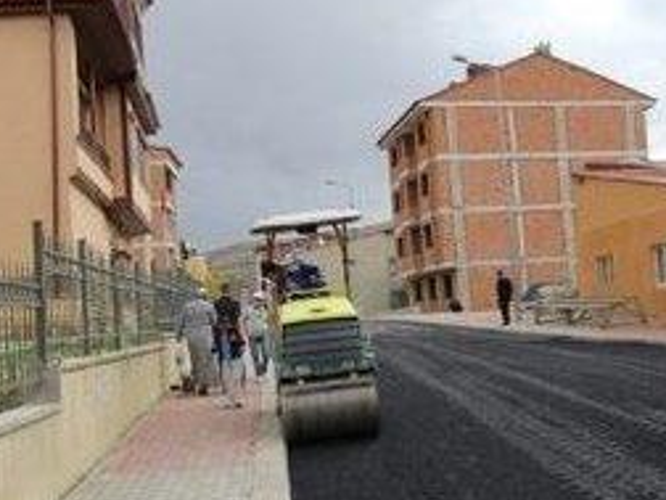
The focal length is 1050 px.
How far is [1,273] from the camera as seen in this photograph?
25.8 feet

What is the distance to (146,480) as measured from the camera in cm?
949

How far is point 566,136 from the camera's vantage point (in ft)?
181

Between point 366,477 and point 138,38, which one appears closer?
point 366,477

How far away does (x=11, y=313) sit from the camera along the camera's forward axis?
810 centimetres

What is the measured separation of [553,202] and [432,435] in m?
44.7

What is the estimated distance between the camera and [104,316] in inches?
480

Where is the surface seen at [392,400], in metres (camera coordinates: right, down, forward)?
(0.83, 2.11, 14.69)

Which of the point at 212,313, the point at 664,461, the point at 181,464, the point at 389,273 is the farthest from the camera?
the point at 389,273

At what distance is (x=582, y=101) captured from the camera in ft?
183

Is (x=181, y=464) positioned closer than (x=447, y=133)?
Yes

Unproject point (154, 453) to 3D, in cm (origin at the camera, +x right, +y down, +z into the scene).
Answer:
(-190, 217, 1112)

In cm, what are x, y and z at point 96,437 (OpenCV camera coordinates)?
(-238, 189, 1049)

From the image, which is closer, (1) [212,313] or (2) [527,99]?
(1) [212,313]

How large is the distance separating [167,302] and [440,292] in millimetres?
38285

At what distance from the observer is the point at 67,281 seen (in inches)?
395

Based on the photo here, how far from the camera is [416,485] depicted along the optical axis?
8.40 m

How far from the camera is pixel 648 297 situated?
2956 cm

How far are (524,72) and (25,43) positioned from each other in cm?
3698

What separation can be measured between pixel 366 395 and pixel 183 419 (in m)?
4.14

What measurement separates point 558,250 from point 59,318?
47073 millimetres

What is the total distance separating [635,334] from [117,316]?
16279 millimetres

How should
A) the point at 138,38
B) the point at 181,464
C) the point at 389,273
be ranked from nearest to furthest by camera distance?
the point at 181,464 → the point at 138,38 → the point at 389,273
